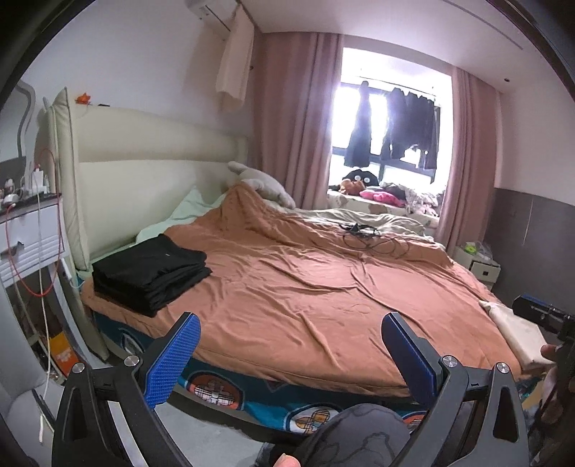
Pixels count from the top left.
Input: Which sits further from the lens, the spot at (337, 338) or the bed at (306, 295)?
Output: When the bed at (306, 295) and the spot at (337, 338) are compared by camera distance, the farther is the bed at (306, 295).
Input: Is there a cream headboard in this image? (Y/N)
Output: Y
